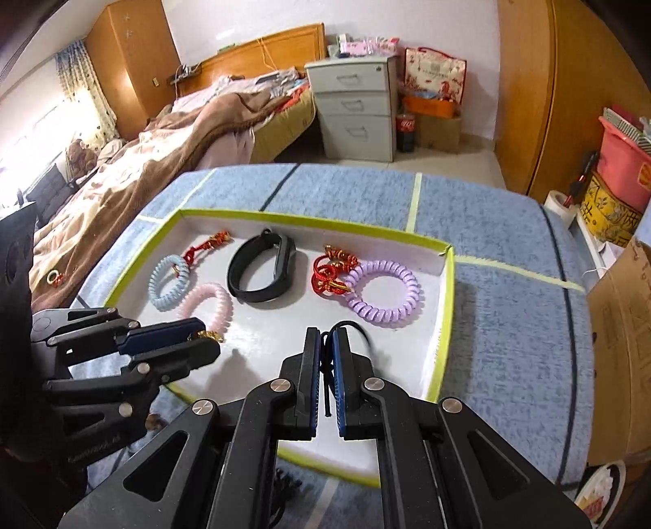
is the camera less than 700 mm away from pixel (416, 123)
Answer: No
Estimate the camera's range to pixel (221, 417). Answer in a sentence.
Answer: The camera depth at pixel (221, 417) is 66 mm.
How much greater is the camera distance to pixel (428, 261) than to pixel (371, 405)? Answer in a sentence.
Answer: Subtracting the depth of pixel (371, 405) from that of pixel (428, 261) gives 97 mm.
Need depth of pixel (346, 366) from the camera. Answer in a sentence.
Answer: The depth of pixel (346, 366) is 88 mm.
